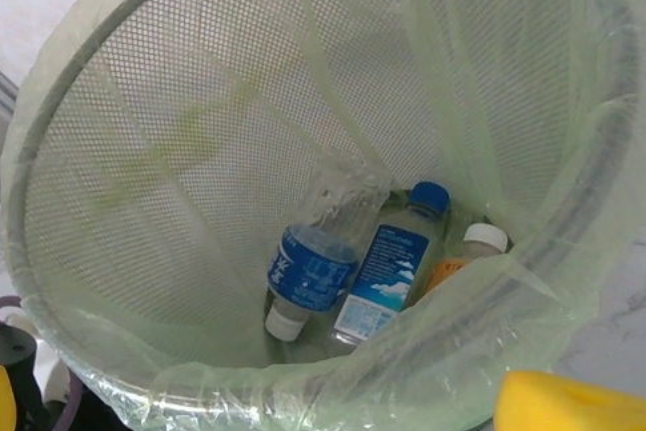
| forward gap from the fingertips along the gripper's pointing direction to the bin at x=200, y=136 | 0.280 metres |
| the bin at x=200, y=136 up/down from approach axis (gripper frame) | 0.045 metres down |
